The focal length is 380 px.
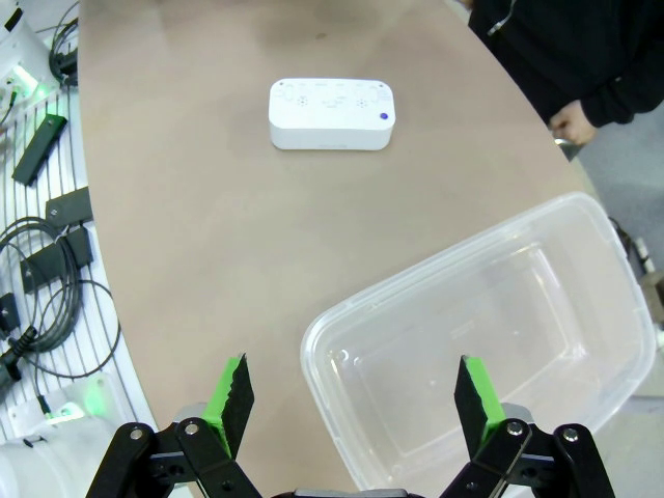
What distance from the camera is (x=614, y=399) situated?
27.8 cm

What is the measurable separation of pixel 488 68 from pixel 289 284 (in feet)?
1.377

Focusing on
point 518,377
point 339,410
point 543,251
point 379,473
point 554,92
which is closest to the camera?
point 339,410

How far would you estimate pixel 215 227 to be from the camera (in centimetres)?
39.0

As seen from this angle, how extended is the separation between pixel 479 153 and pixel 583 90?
1.065 ft

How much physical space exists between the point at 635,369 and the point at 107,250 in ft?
1.935

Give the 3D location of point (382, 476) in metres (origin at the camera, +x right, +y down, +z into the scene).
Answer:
(0.049, 0.218, 0.329)

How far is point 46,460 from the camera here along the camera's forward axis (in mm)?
278

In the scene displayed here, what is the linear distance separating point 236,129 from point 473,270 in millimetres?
318

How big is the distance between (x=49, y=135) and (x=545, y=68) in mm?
923

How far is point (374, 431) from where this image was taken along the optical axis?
346mm

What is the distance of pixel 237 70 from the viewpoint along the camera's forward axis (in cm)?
44.7

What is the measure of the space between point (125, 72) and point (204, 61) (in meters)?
0.125

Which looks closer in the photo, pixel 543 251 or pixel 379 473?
pixel 379 473

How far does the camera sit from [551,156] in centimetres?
44.4

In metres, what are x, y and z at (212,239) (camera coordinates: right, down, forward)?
(-0.128, -0.019, 0.387)

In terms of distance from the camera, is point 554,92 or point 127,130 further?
point 554,92

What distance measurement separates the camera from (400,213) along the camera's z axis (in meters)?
0.407

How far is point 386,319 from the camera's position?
14.74 inches

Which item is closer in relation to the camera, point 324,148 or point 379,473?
point 379,473

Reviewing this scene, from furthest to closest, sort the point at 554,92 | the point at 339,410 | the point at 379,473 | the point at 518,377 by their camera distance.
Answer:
the point at 554,92 > the point at 518,377 > the point at 379,473 > the point at 339,410

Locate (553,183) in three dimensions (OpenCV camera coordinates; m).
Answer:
(0.291, -0.097, 0.433)

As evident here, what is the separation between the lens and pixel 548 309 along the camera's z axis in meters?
0.389
